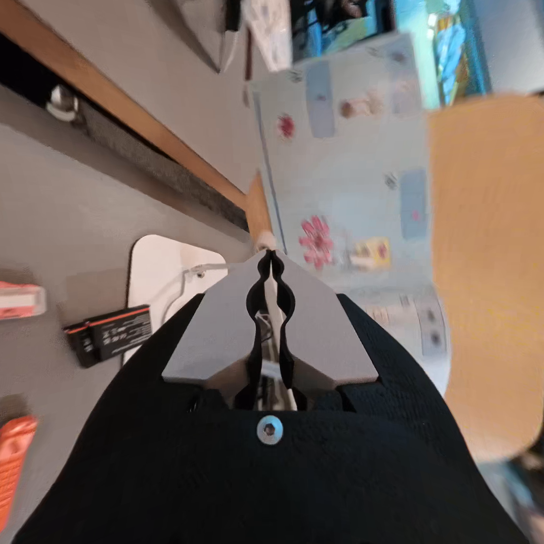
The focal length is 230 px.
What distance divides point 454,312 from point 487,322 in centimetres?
2.8

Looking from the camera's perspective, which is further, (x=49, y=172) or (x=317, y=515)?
(x=49, y=172)

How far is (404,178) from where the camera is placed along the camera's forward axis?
17.5 centimetres

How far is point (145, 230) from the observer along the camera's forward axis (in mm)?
275

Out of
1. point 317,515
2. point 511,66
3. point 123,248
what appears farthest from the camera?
point 511,66

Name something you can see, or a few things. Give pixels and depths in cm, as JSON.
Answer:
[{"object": "manual", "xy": [347, 206], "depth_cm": 18.6}]

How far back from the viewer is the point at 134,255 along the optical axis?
258 millimetres

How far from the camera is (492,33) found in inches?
127.44

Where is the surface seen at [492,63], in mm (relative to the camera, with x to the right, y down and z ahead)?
(3063, -2901, 3169)

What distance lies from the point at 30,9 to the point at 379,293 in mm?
301

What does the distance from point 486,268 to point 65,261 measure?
0.360 m

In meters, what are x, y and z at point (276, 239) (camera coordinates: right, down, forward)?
(0.004, -0.029, 0.201)

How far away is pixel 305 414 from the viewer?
0.173 feet

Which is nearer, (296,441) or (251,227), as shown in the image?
(296,441)

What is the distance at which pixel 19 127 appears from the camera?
18.4 centimetres

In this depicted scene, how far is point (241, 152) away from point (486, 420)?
428mm

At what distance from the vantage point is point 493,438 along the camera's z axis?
0.229 m

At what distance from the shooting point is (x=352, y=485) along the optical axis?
1.67 inches
